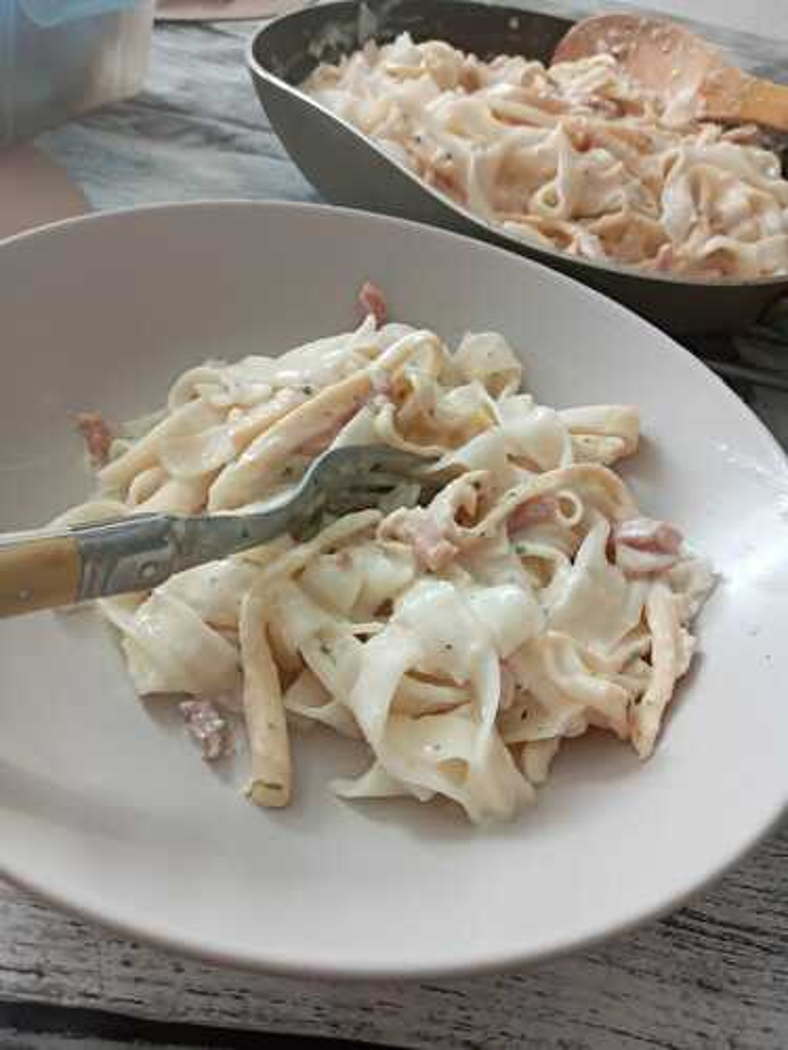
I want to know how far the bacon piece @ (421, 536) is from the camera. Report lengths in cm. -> The camera is 53.5 cm from the bacon piece @ (421, 536).
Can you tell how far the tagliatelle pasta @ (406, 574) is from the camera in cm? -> 53.0 cm.
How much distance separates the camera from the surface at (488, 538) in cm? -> The camera is 54.8 cm from the surface at (488, 538).
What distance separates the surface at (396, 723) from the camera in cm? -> Maybe 50.4 cm.
